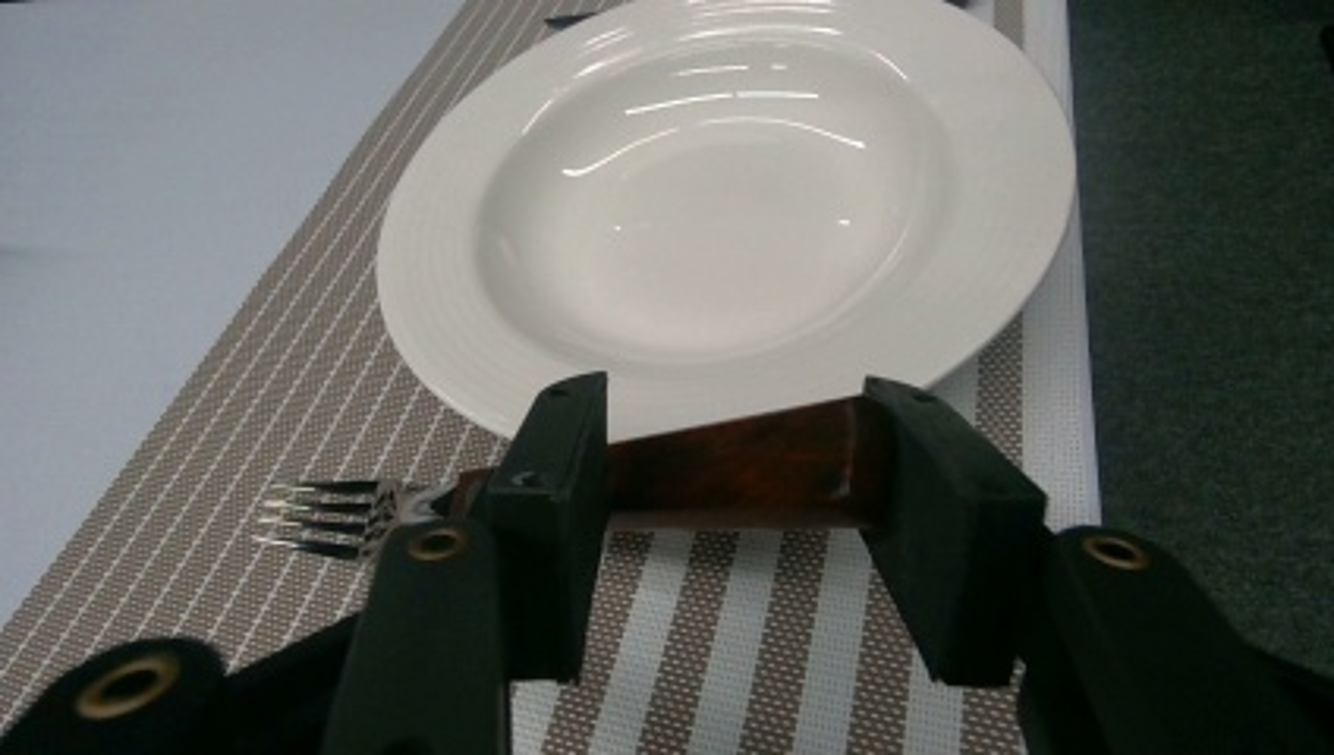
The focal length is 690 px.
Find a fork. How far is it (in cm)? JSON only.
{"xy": [325, 517], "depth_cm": 21.0}
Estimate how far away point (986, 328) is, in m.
0.162
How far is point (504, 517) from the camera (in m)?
0.074
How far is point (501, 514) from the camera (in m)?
0.074
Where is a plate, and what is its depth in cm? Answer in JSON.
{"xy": [728, 209], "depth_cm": 24.1}
